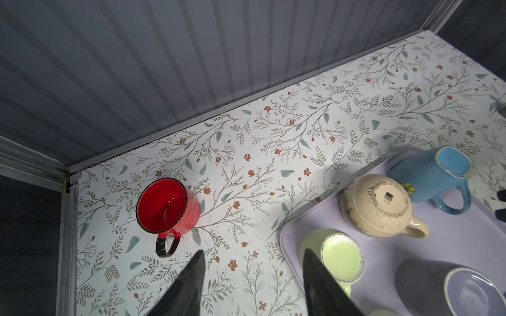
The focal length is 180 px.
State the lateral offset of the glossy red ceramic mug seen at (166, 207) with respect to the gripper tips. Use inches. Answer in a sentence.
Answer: Measured sideways from the fingers, the position of the glossy red ceramic mug seen at (166, 207) is 7 inches left.
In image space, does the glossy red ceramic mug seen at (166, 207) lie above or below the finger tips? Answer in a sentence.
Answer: In the image, the glossy red ceramic mug seen at (166, 207) is above the finger tips.
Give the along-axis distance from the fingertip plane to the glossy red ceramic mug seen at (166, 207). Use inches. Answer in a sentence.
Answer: In the gripper's forward direction, the gap from the tips to the glossy red ceramic mug seen at (166, 207) measures 9 inches.
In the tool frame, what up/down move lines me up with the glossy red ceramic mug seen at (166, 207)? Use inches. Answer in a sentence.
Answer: The up/down offset of the glossy red ceramic mug seen at (166, 207) from the tool axis, in the gripper's own frame, is 7 inches down.
